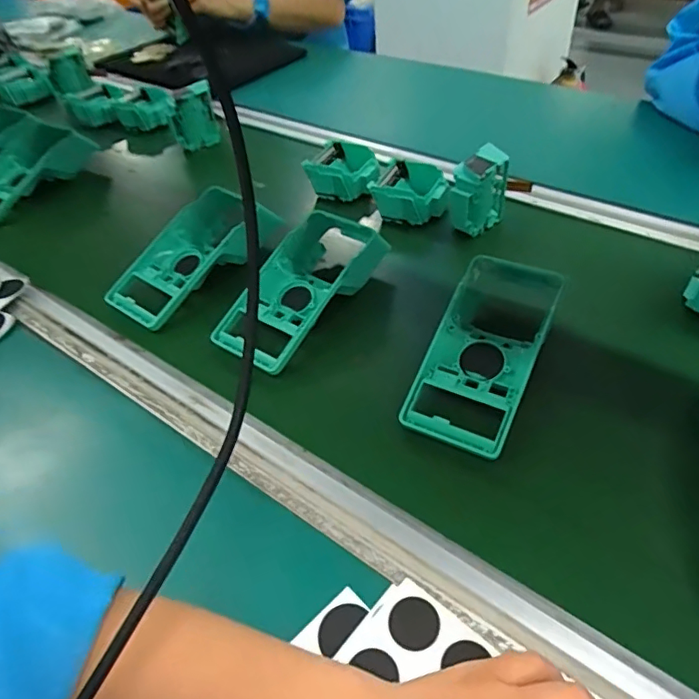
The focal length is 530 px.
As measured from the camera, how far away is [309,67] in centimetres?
100.9

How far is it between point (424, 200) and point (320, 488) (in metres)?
0.352

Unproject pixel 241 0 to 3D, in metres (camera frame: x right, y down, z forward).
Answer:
(-0.206, -0.669, 1.036)

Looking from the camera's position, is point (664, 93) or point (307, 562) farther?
point (664, 93)

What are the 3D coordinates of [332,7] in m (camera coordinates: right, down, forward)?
(-0.034, -0.676, 1.066)

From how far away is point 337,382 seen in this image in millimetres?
458

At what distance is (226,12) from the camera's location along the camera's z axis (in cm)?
107.4

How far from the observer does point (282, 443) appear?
410 mm

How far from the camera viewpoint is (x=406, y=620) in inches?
12.18

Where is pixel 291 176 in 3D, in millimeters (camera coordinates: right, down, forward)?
(-88, -263, 814)

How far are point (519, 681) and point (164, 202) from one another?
71.2cm

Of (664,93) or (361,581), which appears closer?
(361,581)

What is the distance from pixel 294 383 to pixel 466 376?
14.6cm

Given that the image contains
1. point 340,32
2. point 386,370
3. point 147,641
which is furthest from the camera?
point 340,32

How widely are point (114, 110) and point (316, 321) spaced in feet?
1.971

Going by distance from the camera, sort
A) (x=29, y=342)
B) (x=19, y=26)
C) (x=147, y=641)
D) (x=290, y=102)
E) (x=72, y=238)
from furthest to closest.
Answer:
1. (x=19, y=26)
2. (x=290, y=102)
3. (x=72, y=238)
4. (x=29, y=342)
5. (x=147, y=641)

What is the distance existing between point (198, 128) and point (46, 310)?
1.234ft

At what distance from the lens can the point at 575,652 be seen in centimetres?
29.4

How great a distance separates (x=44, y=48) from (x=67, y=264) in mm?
767

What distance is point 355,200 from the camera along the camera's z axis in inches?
25.62

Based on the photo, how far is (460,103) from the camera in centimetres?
101.8

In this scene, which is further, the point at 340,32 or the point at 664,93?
the point at 340,32

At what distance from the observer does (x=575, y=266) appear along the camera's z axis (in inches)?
23.76
